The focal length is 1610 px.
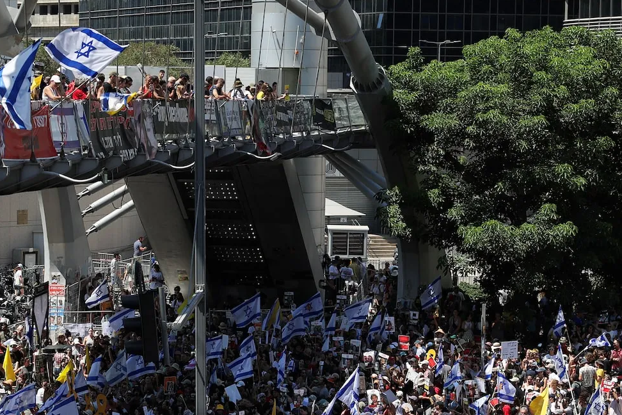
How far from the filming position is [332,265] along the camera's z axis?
165 feet

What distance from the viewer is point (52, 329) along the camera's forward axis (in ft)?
118

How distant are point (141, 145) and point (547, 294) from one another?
13.9 meters

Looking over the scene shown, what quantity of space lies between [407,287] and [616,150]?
8.20 meters

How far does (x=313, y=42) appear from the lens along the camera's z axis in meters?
54.1

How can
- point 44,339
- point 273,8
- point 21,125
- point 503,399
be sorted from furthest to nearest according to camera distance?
point 273,8, point 44,339, point 503,399, point 21,125

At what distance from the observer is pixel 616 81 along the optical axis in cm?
4000

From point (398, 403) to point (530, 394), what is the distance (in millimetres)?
2307

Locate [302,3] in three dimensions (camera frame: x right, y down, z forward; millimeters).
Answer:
(-237, -5474, 43448)

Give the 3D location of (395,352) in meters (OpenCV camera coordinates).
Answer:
(1.70, 2.92, 32.53)

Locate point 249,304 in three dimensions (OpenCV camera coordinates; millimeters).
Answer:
(-1293, 2032, 33687)

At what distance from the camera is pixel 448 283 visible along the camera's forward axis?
47100mm

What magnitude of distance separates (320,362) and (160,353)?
311cm

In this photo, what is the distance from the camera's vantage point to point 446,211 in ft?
134

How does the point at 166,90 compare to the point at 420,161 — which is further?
the point at 420,161

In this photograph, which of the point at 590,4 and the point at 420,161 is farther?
the point at 590,4

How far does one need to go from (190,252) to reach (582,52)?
1216 cm

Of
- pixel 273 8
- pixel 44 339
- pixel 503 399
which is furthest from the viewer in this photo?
pixel 273 8

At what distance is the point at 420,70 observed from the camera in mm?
43470

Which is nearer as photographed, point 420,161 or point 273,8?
point 420,161

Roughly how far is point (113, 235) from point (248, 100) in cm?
2906

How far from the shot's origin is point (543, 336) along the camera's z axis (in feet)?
126

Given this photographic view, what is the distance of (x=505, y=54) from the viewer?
40.1 metres
